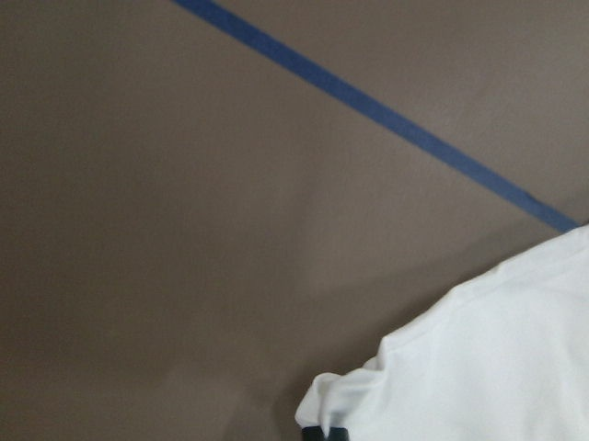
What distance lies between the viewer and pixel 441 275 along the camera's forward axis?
236 mm

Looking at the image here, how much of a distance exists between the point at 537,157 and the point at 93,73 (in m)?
0.261

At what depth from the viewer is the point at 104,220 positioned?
0.198 m

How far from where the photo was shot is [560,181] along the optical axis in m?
0.272

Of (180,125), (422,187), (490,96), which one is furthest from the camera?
(490,96)

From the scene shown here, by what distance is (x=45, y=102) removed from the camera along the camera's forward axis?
0.653 feet

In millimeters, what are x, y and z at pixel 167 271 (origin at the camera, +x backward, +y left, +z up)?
(-202, 60, -23)

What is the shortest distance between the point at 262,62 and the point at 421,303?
155mm

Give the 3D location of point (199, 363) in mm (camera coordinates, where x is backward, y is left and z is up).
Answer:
(-199, 45, -65)

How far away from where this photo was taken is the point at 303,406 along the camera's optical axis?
0.177 metres

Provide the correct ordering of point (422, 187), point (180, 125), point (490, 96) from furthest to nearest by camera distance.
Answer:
point (490, 96) > point (422, 187) > point (180, 125)

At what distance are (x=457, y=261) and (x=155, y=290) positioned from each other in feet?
0.533

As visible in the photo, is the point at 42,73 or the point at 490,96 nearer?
the point at 42,73

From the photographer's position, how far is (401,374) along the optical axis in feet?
0.667

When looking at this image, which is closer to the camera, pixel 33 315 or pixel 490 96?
pixel 33 315

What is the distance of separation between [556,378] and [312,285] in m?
0.146

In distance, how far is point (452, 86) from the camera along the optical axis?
0.261 meters

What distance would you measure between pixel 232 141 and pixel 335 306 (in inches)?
3.92

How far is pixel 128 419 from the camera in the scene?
189 millimetres

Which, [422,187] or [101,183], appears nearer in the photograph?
[101,183]

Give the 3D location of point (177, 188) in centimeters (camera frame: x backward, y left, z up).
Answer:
(-20.8, 5.7, 1.7)

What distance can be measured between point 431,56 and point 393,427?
0.688 feet

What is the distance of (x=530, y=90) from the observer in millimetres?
278
